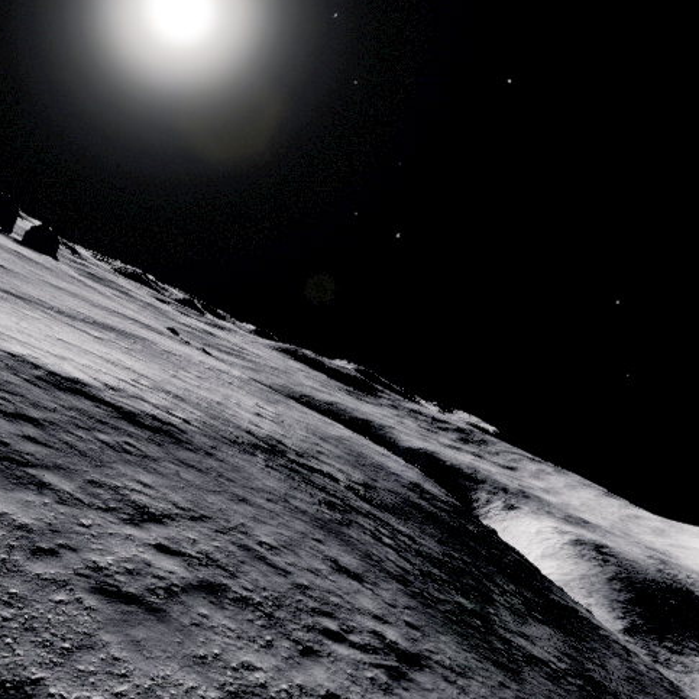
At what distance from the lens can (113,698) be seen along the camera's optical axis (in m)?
5.34

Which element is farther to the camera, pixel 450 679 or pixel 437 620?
pixel 437 620

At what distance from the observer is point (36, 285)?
125 ft

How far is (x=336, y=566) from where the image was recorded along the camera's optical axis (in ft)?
42.5

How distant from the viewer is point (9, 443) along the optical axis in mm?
9640

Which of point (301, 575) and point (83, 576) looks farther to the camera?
point (301, 575)

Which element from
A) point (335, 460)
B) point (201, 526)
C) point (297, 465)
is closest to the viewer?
point (201, 526)

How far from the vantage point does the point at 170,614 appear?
7.24m

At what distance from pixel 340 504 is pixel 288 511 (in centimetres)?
450

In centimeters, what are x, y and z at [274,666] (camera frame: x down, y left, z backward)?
(526, 124, -749)

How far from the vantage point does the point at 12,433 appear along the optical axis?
33.1 ft

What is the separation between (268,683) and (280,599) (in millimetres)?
2531

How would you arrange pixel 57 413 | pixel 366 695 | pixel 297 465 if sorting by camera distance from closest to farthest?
pixel 366 695 → pixel 57 413 → pixel 297 465

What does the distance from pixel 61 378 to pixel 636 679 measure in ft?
94.7

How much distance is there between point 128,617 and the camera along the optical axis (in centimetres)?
667

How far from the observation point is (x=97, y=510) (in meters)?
9.00

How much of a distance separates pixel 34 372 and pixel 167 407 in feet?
16.4

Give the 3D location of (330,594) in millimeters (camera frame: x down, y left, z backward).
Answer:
(6038, 461, -11164)

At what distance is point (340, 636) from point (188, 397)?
15.2 meters

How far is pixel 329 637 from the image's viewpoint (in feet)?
30.5

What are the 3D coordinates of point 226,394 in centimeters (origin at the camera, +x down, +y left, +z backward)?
(288, 756, -2854)

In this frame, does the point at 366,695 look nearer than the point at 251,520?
Yes

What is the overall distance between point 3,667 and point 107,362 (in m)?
18.1
